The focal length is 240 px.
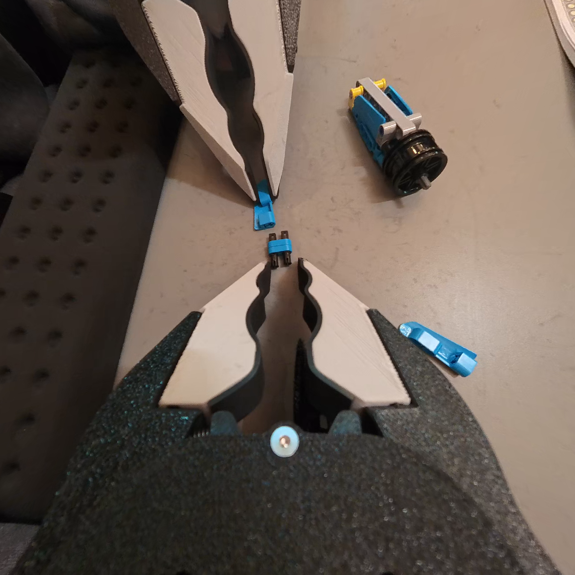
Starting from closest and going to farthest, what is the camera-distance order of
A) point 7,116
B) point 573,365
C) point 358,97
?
point 573,365 → point 358,97 → point 7,116

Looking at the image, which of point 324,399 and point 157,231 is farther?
point 157,231

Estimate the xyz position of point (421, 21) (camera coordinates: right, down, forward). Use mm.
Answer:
(111, -220, 200)

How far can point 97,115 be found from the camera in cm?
17.9

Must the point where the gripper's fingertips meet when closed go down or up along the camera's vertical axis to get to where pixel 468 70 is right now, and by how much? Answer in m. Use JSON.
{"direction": "up", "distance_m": 0.149}

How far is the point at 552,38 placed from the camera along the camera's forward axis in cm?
18.2

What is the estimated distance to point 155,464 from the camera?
48 millimetres

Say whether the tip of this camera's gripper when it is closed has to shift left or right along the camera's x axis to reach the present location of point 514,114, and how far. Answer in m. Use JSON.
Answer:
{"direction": "right", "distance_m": 0.160}

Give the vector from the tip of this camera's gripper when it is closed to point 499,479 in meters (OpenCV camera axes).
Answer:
(0.044, 0.055, -0.103)

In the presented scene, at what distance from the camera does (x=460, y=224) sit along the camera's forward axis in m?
0.152

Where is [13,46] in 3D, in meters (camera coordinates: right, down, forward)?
(-0.224, -0.198, 0.198)

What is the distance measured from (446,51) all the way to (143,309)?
0.298m

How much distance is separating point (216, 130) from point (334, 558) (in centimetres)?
17.2

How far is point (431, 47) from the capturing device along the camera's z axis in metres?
0.192

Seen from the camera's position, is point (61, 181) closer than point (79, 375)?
No

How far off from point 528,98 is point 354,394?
247mm

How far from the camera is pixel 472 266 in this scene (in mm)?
144

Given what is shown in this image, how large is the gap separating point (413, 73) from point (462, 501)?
0.258 meters

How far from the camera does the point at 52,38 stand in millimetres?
196

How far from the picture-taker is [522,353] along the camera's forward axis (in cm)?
13.0

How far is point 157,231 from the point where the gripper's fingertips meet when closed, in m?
0.097

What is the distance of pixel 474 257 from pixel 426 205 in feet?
0.144

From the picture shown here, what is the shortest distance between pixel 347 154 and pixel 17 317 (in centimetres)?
23.4

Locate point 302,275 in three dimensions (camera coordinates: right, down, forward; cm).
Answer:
(0.8, -0.6, 12.6)

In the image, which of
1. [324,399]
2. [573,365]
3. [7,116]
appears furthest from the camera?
[7,116]

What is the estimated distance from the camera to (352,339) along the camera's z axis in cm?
8.2
